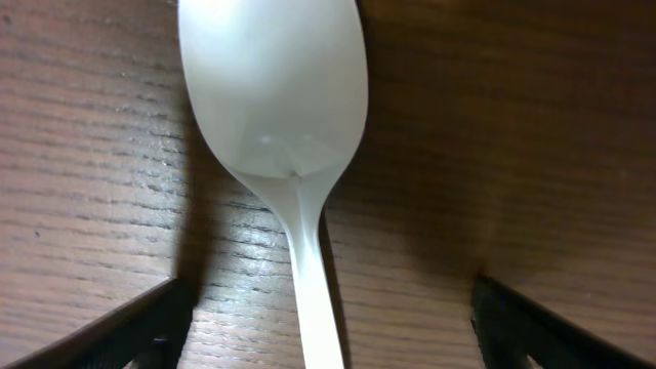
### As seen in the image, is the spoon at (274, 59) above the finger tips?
yes

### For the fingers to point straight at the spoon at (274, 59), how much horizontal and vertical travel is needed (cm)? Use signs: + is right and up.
(-1.0, 6.6)

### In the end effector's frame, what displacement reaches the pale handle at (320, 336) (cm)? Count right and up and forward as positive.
(-0.1, -1.5, 0.2)

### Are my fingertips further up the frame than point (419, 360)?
yes

